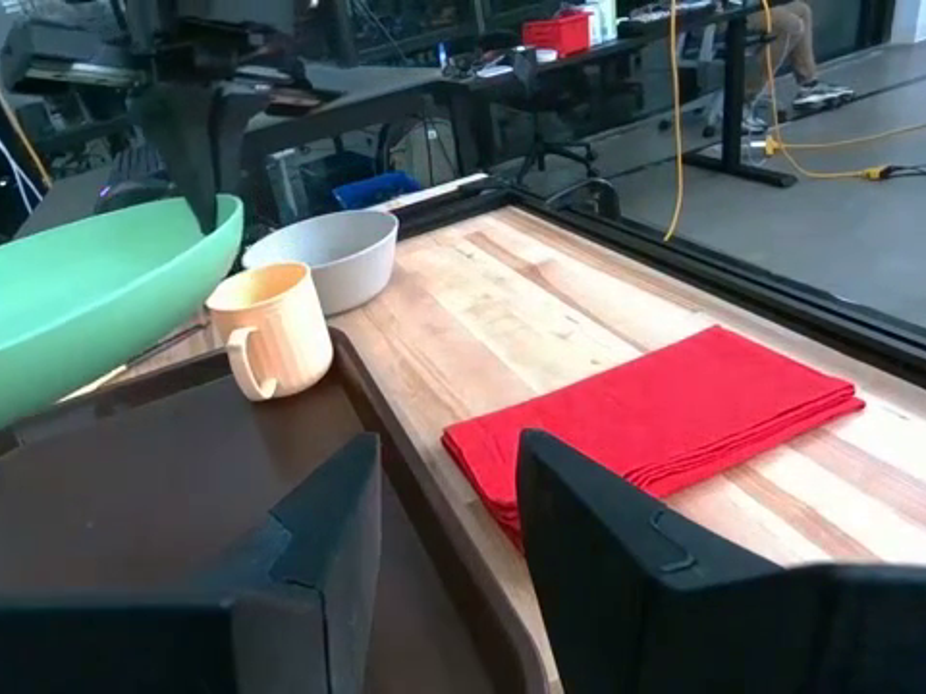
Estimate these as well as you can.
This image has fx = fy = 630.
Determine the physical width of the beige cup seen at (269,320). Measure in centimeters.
8

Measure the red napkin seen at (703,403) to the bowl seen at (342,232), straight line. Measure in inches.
18

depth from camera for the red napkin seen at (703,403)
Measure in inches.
15

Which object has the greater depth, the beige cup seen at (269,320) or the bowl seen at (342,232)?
bowl

